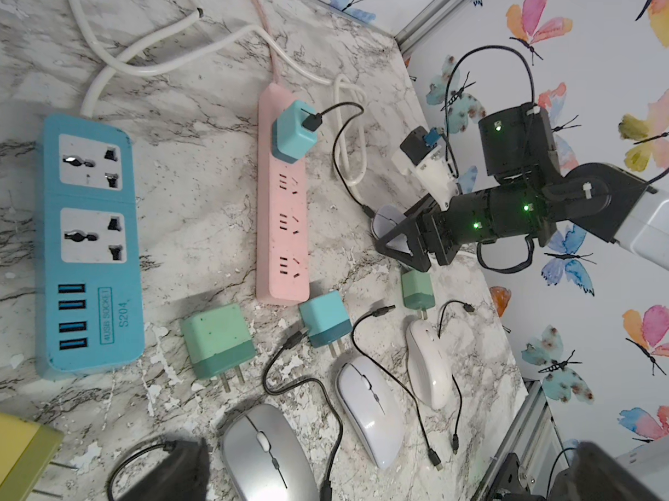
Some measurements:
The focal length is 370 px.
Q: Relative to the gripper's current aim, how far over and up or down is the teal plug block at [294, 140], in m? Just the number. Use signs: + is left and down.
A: [0.083, -0.015]
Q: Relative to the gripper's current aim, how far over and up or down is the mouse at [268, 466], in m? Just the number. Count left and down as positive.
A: [0.087, 0.180]
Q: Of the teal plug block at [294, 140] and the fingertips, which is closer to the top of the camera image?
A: the teal plug block at [294, 140]
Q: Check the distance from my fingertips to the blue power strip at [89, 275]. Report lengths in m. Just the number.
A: 0.229
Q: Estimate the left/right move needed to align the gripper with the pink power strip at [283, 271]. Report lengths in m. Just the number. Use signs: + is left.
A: 0.091
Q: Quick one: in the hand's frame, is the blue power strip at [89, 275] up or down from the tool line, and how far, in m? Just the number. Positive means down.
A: 0.030
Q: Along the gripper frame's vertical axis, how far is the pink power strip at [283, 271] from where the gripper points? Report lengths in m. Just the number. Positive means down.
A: 0.084
